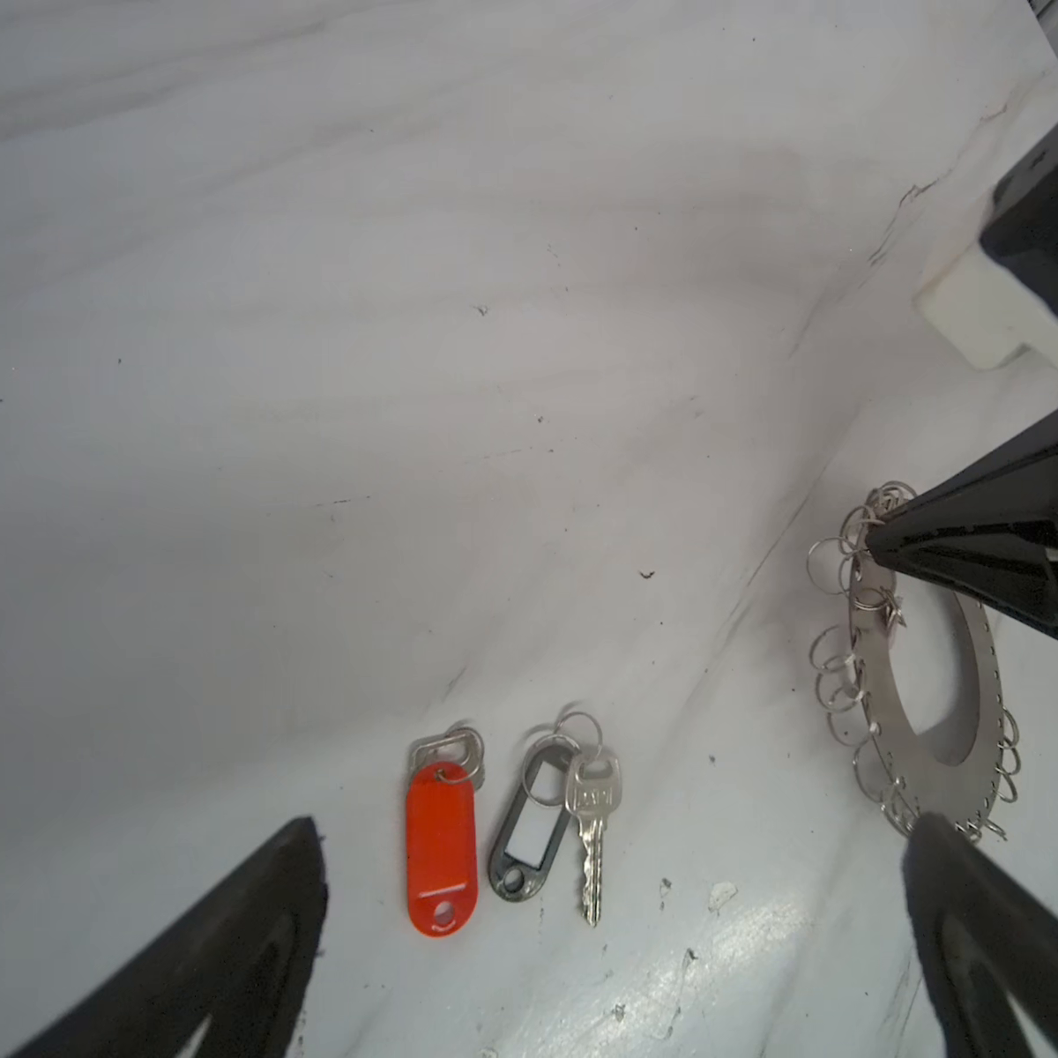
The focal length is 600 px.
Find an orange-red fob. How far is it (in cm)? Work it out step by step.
Pixel: (442, 856)
Edges: (406, 849), (475, 848)
Apparent size = sqrt((475 - 406)^2 + (849 - 848)^2) = 69 px
Physical size ≈ 2.2 cm
Depth = focal length * physical size / apparent size = 600 * 2.2 / 69 = 19.1 cm
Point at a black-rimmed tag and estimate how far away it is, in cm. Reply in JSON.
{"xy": [530, 843], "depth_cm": 20.9}
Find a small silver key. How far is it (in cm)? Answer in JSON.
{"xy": [592, 825], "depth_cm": 21.7}
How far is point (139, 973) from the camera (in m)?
0.064
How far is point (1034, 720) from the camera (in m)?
0.314
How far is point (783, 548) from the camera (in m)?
0.285
